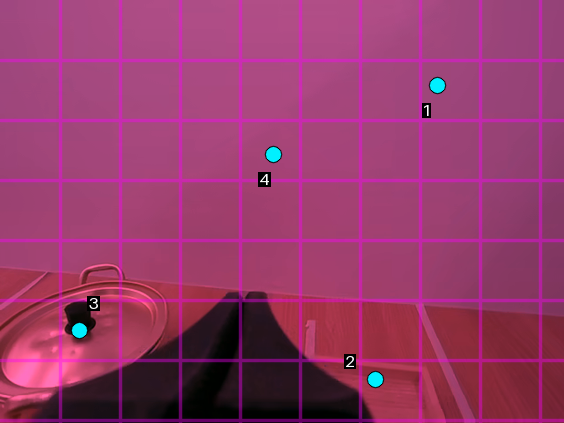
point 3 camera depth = 335 mm
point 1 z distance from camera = 406 mm
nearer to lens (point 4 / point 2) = Point 2
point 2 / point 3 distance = 314 mm
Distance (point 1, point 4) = 219 mm
